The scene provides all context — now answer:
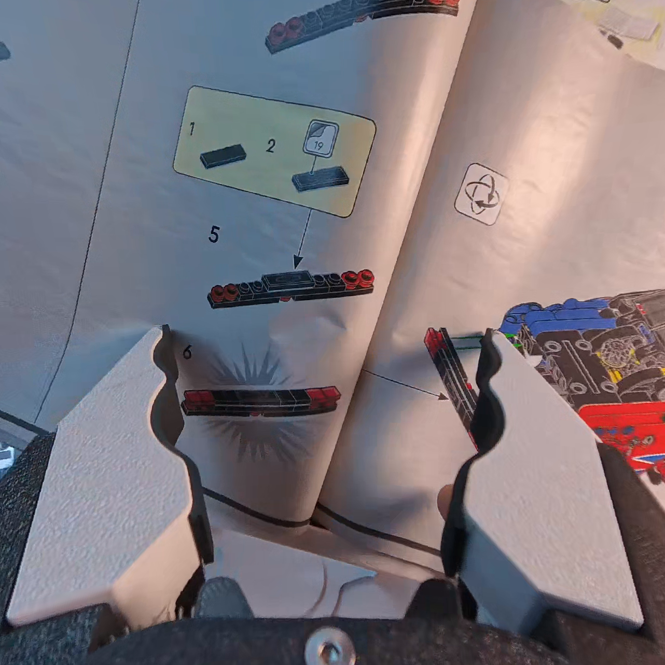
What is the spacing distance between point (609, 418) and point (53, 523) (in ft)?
0.535

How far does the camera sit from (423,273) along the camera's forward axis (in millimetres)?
144

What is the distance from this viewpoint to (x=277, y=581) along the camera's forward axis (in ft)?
0.918

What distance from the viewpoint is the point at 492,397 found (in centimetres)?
9.9

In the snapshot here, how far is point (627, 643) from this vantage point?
5.2 centimetres

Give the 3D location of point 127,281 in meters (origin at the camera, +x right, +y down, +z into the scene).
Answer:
(-0.073, -0.018, 0.150)

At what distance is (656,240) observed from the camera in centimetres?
14.4

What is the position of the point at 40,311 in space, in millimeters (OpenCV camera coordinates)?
(-110, -7, 157)

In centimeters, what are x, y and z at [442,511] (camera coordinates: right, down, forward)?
(3.9, 6.3, 14.3)

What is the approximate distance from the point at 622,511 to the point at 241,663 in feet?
0.212

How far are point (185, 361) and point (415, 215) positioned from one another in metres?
0.094

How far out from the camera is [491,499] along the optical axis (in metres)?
0.071

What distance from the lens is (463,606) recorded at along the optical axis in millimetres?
85

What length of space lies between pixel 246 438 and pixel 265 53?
0.125 meters

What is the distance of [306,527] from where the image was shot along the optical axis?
5.85 inches

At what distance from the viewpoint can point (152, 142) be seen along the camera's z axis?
0.480ft
